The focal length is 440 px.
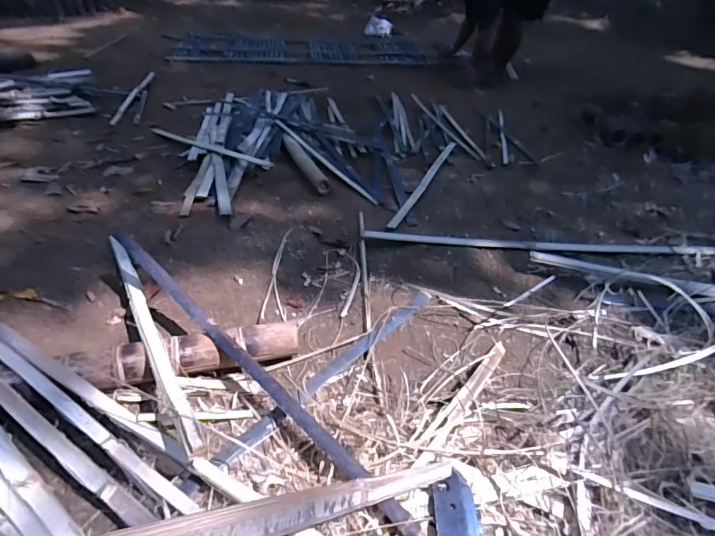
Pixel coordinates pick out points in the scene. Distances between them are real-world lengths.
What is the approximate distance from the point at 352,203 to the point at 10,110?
181.5cm

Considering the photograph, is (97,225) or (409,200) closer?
(97,225)

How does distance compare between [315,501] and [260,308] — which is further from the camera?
[260,308]

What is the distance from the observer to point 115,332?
3.269 feet

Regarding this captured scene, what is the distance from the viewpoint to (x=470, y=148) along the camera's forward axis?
7.084 feet

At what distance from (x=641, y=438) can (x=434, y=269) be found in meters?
0.619

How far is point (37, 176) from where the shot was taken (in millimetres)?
1698

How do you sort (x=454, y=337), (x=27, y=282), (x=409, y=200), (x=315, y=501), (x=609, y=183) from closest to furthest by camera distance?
(x=315, y=501), (x=454, y=337), (x=27, y=282), (x=409, y=200), (x=609, y=183)

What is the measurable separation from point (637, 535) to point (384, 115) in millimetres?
2193

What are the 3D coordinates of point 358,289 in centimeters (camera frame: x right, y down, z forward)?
(0.4, 5.8, 118.1)

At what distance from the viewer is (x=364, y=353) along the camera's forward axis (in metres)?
0.958

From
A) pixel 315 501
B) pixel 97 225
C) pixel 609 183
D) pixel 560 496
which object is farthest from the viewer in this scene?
pixel 609 183

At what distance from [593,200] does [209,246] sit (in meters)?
1.442

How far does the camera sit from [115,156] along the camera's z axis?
6.212 feet

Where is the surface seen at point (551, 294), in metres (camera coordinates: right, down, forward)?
(0.531, 0.072, 1.204)

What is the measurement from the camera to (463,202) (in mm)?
1684

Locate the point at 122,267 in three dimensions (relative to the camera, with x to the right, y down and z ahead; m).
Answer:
(-0.602, -0.002, 1.145)

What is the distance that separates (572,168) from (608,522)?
171.3 centimetres

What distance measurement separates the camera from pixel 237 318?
104.9 cm

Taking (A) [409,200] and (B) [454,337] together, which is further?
(A) [409,200]

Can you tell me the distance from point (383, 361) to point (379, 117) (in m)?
1.774

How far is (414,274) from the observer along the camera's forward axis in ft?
4.045

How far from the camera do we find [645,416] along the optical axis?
850mm
